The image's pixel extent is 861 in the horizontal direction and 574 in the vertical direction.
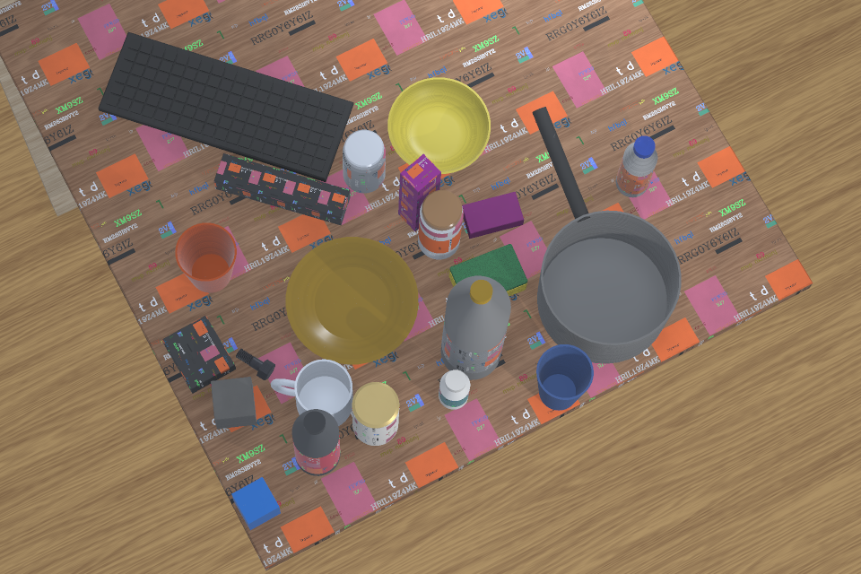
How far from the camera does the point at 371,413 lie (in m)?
3.11

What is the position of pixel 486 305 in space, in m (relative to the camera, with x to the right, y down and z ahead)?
(0.075, 0.024, 2.984)

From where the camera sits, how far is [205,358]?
322.1cm

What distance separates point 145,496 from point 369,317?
3.407 ft

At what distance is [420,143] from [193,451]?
41.89 inches

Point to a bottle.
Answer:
(637, 167)

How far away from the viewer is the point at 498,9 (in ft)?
11.21

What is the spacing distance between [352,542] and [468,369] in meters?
1.02

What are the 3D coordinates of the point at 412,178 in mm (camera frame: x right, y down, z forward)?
(-26, -153, 3143)

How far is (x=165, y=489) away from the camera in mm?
4150

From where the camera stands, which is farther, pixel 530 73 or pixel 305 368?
pixel 530 73

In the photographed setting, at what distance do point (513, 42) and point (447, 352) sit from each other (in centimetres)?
52.6

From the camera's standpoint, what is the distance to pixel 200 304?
3.27m

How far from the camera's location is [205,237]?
3237mm

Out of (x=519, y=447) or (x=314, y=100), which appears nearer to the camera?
(x=314, y=100)

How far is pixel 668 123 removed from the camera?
132.76 inches

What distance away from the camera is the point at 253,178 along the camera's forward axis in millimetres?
3289
